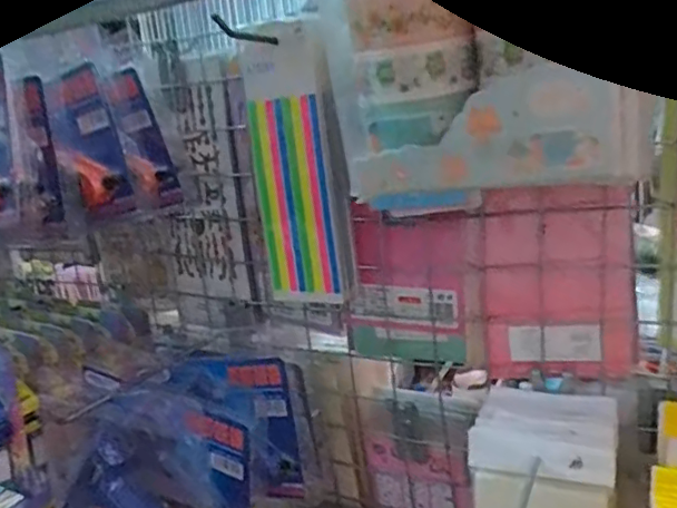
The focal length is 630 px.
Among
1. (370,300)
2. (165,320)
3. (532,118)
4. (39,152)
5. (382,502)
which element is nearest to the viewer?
(532,118)

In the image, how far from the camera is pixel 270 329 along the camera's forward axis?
1.830 feet

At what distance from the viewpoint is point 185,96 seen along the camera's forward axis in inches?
20.85

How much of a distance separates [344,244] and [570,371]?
0.177 m

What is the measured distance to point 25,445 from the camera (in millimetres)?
543

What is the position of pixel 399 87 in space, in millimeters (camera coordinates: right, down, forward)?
(17, -46, 176)

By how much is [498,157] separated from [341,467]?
460 millimetres

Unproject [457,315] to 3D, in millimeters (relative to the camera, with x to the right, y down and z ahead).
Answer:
(86, 45, 457)

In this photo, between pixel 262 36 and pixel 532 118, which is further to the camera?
pixel 262 36

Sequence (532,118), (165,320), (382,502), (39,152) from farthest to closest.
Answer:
(165,320) → (382,502) → (39,152) → (532,118)

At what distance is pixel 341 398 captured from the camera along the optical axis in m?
0.535

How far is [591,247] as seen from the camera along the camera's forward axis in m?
0.403

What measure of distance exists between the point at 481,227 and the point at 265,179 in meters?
0.159

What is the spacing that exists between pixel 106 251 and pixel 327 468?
314mm

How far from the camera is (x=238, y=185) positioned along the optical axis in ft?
1.745

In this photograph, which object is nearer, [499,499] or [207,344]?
[499,499]

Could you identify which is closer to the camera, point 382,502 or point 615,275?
point 615,275

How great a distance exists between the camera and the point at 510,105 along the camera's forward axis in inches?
6.52

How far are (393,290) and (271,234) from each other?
0.102 meters

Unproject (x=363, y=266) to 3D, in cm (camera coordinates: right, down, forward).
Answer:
(1.9, 1.0, 47.6)

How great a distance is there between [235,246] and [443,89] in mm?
391

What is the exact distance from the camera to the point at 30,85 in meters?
0.407

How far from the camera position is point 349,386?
1.746 feet
